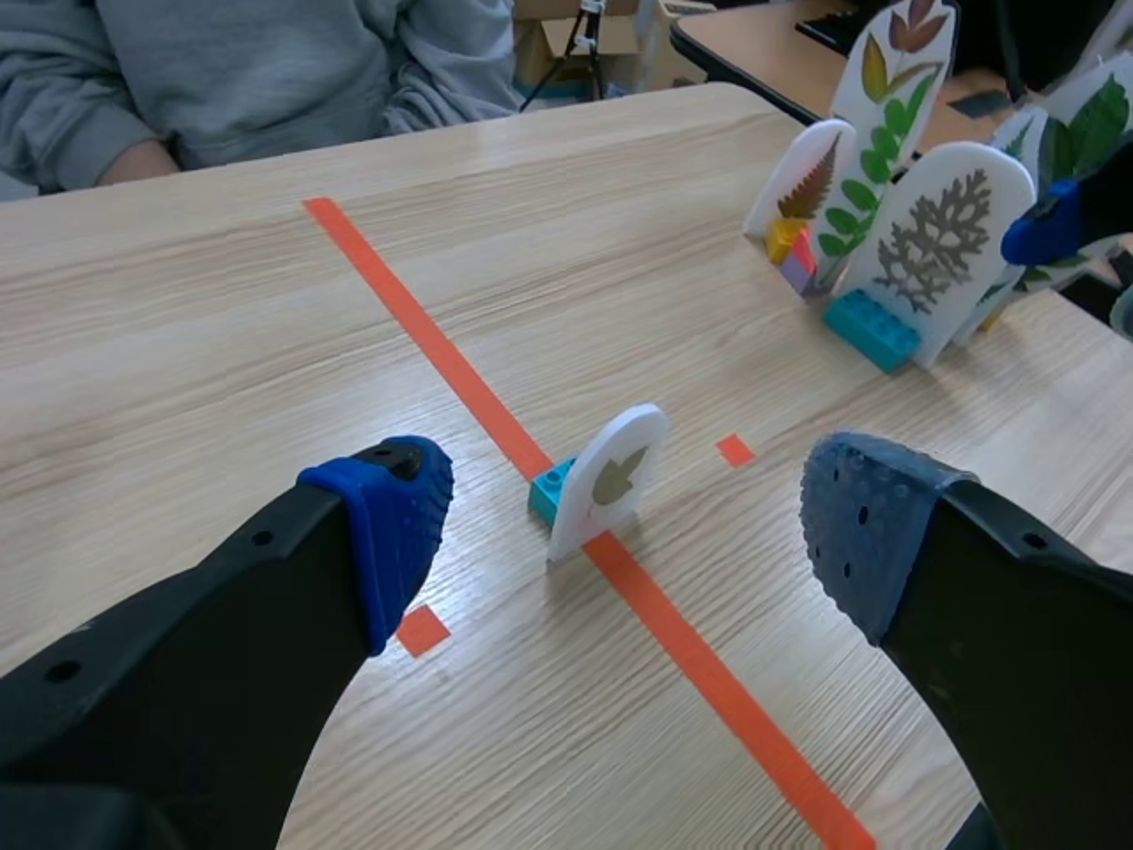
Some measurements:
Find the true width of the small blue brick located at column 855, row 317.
Around 35 mm, I'd say.
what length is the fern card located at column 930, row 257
128 mm end to end.
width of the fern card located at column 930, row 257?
It measures about 89 mm.
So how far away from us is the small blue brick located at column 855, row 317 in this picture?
Looks like 514 mm.
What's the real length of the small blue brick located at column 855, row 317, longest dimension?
I'd guess 66 mm.
